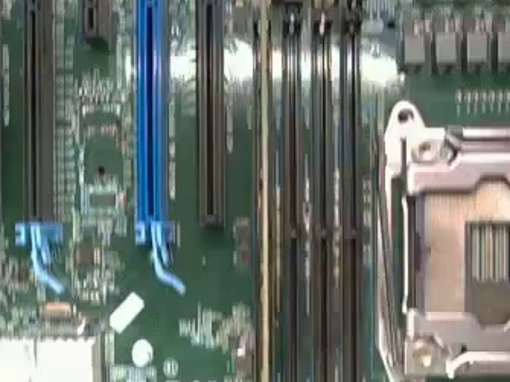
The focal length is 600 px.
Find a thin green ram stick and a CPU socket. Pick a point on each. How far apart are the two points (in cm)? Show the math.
Thin green ram stick: pixel (262, 178), depth ~ 20.9 cm
CPU socket: pixel (490, 256), depth ~ 20.4 cm
Gap in the image plane ~ 8.2 cm
Depth gap = 20.9 - 20.4 = 0.5 cm
Total distance = sqrt(gap in the image plane**2 + depth gap**2) = sqrt(8.2**2 + 0.5**2) = 8.2 cm
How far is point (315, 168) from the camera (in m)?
0.208
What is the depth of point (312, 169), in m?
0.208
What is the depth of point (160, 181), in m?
0.207
